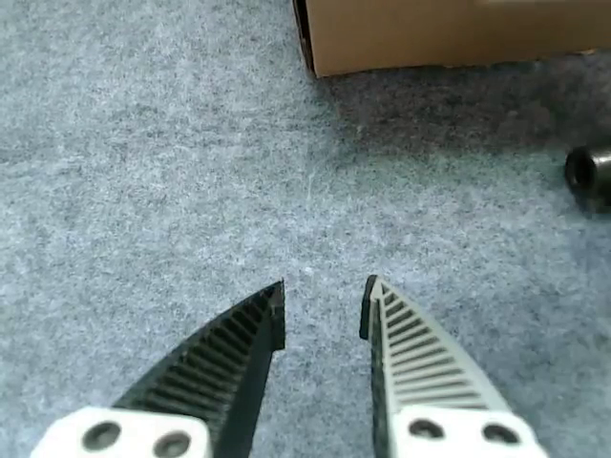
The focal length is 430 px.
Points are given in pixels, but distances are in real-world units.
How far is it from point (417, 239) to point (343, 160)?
3.7 cm

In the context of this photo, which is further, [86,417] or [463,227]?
[463,227]

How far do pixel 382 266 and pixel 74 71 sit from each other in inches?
5.30

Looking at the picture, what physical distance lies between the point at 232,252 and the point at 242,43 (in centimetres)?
7.8

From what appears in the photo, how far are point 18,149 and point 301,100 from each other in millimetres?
107

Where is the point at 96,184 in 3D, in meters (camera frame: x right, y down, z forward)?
(-0.073, -0.014, 0.158)

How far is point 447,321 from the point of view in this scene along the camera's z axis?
143 mm

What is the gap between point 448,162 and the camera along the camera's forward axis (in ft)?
0.491

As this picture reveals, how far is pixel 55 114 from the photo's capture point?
0.532 ft

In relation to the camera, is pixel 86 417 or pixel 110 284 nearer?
pixel 86 417

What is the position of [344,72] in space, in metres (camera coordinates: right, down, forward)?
(0.016, -0.053, 0.152)

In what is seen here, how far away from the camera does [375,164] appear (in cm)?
15.1

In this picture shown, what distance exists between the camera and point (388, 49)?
0.138 metres

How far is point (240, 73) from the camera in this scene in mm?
160

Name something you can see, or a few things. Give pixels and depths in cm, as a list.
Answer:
- dark sleeve (591, 176): 14.1 cm

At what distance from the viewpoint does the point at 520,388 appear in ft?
0.456

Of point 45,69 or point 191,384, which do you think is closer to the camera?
point 191,384

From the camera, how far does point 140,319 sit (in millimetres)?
150
